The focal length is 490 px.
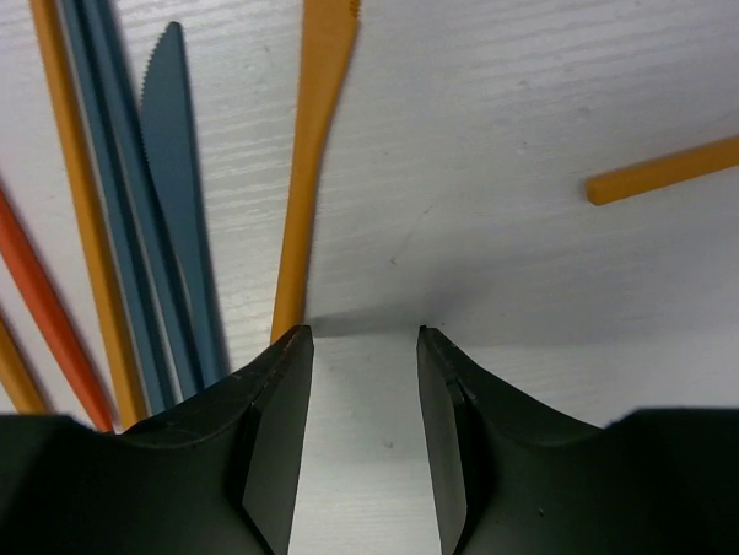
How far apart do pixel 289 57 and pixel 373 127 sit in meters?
0.028

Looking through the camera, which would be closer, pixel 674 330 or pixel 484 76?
pixel 484 76

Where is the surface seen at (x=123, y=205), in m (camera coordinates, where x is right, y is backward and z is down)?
(-0.073, -0.141, -0.021)

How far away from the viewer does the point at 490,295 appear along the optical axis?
144 mm

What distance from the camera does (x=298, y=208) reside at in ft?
0.446

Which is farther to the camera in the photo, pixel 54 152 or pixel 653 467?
pixel 54 152

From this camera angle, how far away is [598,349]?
148 millimetres

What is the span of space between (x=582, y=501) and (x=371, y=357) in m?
0.115

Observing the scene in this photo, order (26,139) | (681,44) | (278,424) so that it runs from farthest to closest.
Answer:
(26,139), (681,44), (278,424)

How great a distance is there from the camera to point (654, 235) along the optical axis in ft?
0.437

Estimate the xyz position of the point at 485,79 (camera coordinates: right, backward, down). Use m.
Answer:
(0.029, -0.121, -0.050)

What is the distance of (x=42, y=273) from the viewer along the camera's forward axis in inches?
5.99

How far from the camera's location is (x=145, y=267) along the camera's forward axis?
150mm

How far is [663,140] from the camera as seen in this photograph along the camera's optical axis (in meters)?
0.123

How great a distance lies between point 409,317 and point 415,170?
0.045 m

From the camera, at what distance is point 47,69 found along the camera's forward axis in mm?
126

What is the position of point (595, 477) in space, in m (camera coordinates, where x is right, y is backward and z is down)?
(0.018, -0.040, 0.016)

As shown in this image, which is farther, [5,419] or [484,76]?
[484,76]

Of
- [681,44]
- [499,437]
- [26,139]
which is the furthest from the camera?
[26,139]

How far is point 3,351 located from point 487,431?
17.1 cm

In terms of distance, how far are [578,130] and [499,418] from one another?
83 mm

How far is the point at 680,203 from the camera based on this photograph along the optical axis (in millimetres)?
129

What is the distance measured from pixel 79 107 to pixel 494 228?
12.1 centimetres
